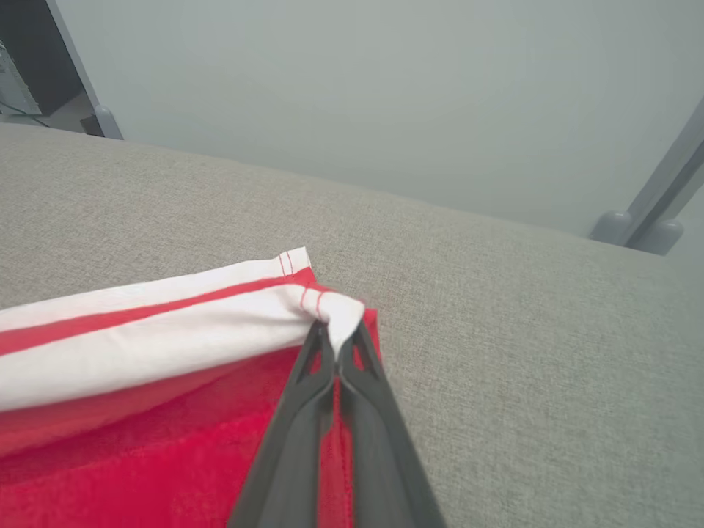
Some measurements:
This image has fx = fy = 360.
1. For the spot at pixel (147, 292) and the spot at pixel (428, 175), which is farther from the camera?
spot at pixel (428, 175)
2. What's the depth of the spot at pixel (37, 320) in this frame? (Unit: metres) Roughly is fine.
0.18
3. nearer the camera? the spot at pixel (615, 307) or the spot at pixel (192, 391)
spot at pixel (192, 391)
4. Of the spot at pixel (158, 258) and the spot at pixel (329, 51), which one is farther from the camera?
spot at pixel (329, 51)
5. Using depth, how far is the spot at pixel (37, 320) from the spot at pixel (329, 51)? (Unit: metres) Roughly is fine.
0.47
6. What's the as-the-crow-flies distance from the spot at pixel (615, 307) to the spot at pixel (428, 175)? (Unit: metres) Roughly is fine.
0.39
